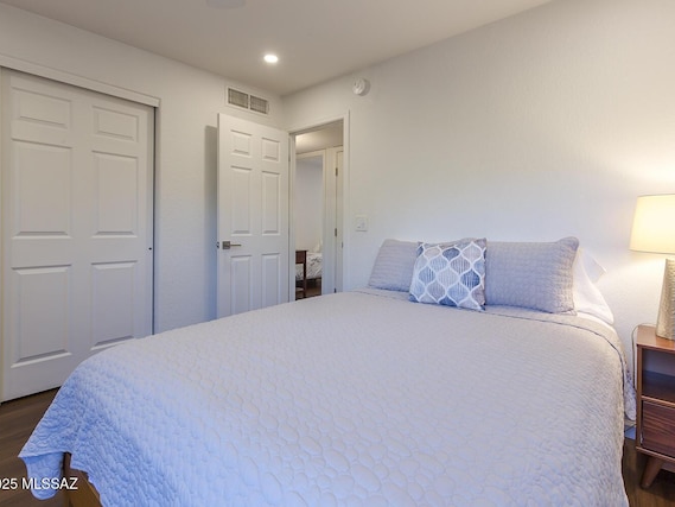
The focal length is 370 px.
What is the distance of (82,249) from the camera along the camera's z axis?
2576 millimetres

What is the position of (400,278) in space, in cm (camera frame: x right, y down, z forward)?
(41, 16, 235)

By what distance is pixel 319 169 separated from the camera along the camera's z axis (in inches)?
283

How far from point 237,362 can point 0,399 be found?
2161 millimetres

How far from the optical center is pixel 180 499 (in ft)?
2.41

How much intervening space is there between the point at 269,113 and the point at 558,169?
2565mm

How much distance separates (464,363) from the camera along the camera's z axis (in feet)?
3.56

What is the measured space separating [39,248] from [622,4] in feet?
11.8

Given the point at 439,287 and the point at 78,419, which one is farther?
the point at 439,287

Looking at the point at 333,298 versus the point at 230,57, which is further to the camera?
the point at 230,57

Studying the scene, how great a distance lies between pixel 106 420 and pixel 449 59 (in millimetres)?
2662

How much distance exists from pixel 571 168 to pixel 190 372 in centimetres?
210

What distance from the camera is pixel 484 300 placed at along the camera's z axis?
74.4 inches

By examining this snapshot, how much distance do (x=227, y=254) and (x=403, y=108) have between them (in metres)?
1.83

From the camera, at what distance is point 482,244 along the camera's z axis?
2019 millimetres

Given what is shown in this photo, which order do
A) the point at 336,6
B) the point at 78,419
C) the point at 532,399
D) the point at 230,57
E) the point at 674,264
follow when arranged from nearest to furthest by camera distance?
the point at 532,399 → the point at 78,419 → the point at 674,264 → the point at 336,6 → the point at 230,57

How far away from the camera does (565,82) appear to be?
6.55ft

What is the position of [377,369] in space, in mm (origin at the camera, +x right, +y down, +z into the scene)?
(115, 327, 1037)

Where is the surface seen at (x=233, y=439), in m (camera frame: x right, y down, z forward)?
(-0.20, 0.37, 0.74)

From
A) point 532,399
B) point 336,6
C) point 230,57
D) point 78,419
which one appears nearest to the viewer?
point 532,399

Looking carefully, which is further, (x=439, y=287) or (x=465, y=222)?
(x=465, y=222)

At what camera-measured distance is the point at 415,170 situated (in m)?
2.66

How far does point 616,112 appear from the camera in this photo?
1846 mm
